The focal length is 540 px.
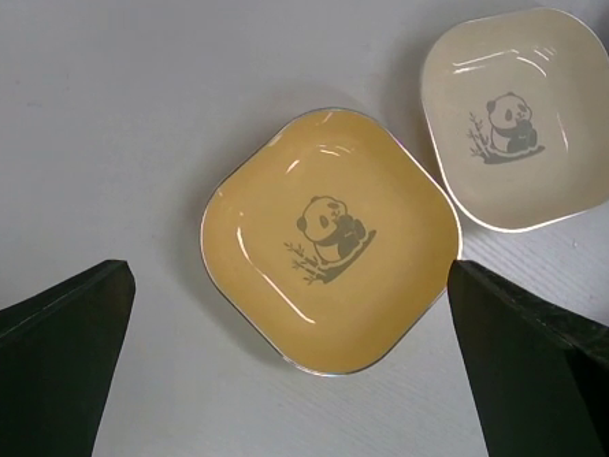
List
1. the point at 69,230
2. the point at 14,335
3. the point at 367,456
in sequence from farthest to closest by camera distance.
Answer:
the point at 367,456 → the point at 69,230 → the point at 14,335

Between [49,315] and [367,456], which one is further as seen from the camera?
[367,456]

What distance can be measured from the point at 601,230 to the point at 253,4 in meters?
0.294

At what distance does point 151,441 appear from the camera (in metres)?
0.328

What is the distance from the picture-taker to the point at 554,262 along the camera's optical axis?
0.378m

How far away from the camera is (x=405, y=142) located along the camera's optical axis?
1.198ft

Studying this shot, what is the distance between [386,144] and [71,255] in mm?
204

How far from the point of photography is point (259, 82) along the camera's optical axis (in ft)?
1.153

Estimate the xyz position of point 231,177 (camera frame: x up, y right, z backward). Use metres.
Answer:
(0.031, -0.043, -0.319)

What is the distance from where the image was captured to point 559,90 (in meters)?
0.379

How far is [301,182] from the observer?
34.0 cm

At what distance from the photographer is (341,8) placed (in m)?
0.364

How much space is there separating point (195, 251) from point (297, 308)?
7.4 cm

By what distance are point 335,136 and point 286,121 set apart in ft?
0.129

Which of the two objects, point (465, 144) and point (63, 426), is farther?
point (465, 144)

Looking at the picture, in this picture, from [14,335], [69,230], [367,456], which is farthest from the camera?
[367,456]

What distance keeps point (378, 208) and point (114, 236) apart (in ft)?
0.548

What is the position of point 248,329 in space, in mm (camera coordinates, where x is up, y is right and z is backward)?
(-64, -35, -342)

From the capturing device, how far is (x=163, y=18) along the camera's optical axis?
34.4 cm

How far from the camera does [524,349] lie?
10.1 centimetres

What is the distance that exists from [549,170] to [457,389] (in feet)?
0.547

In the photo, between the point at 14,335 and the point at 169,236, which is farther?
the point at 169,236

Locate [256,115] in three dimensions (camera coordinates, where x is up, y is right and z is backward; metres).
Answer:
(0.074, -0.031, -0.350)
